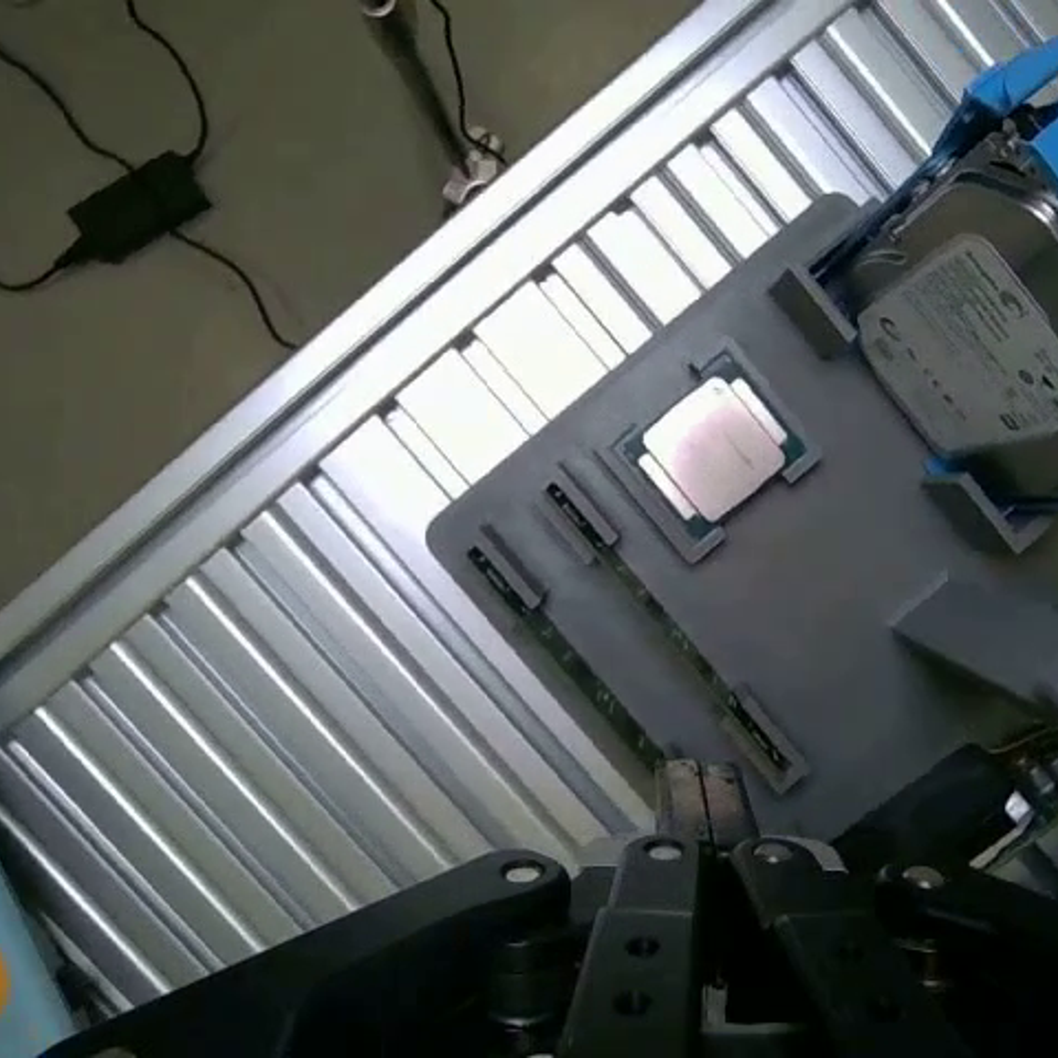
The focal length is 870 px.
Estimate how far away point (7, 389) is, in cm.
115.8
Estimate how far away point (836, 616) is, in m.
0.333
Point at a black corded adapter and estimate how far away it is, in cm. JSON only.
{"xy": [159, 197], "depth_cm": 112.3}
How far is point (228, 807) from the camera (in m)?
0.342
